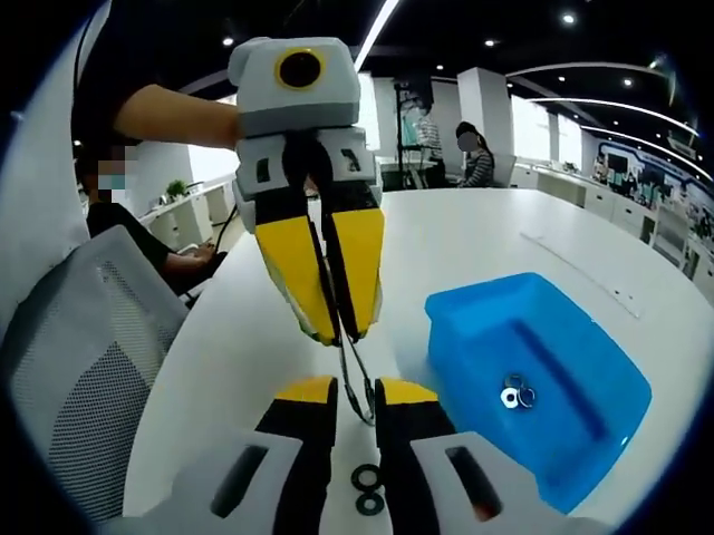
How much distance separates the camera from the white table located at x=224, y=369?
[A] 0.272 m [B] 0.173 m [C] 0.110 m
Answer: B
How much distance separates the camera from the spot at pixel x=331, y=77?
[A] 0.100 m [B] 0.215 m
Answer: A
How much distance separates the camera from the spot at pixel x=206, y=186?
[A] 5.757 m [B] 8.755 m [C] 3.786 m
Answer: C
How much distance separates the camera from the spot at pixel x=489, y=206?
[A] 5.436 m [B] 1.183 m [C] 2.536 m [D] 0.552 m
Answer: D
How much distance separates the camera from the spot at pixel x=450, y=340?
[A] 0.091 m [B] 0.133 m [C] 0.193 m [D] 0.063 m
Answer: B
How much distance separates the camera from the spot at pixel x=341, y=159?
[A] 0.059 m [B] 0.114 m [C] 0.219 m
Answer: B
